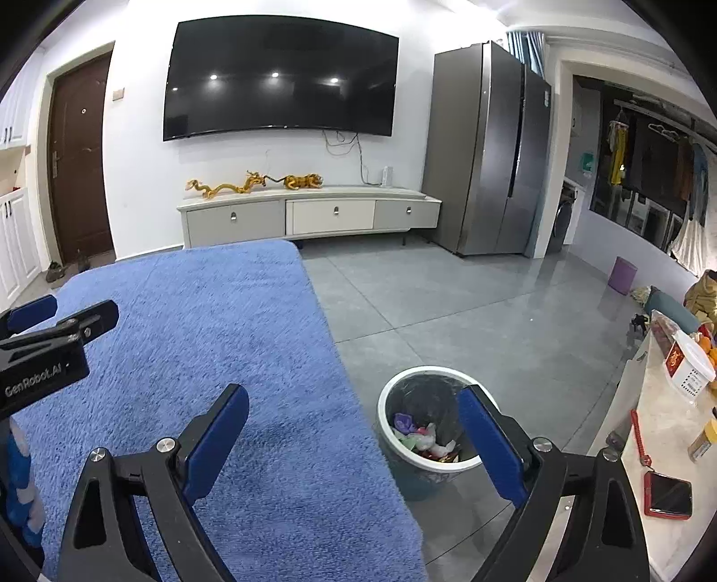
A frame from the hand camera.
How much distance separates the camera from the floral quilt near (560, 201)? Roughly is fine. This photo doesn't show any floral quilt.
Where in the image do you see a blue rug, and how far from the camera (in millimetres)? (215, 323), 318 millimetres
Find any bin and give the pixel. (389, 394)
